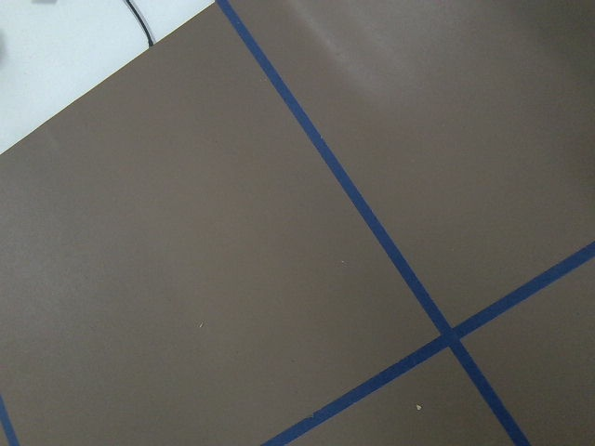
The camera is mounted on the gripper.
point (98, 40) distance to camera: 60.5 centimeters
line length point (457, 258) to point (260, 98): 23.8 centimeters
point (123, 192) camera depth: 43.8 centimeters
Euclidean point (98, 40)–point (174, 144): 29.1 centimeters
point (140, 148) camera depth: 44.2 centimeters
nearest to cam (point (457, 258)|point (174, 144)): point (457, 258)
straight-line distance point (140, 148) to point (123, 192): 4.9 centimeters
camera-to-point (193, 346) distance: 39.8 centimeters
